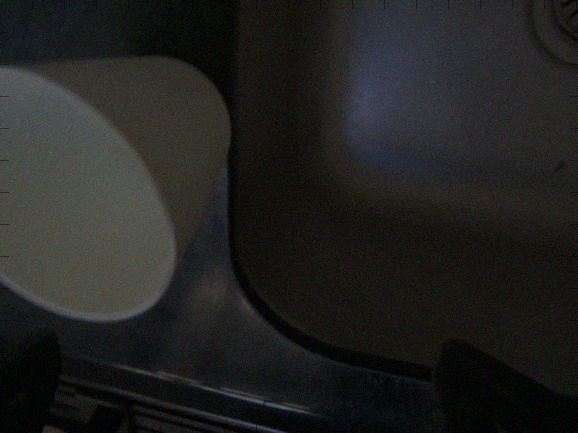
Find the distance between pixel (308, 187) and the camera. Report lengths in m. It's about 0.336 m away.
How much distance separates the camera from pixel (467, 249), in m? It's roughly 0.315 m from the lens.
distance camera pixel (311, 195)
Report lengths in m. 0.333 m.
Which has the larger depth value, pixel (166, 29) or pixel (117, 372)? That's pixel (117, 372).
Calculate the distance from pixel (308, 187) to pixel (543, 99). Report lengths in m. Roughly 0.182 m in a straight line.
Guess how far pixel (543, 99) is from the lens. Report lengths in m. About 0.307 m.
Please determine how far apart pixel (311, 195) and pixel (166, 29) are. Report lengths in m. Roughly 0.202 m.
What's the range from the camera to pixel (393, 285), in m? About 0.274 m.
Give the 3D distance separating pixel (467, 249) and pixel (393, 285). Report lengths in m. Just about 0.080 m.
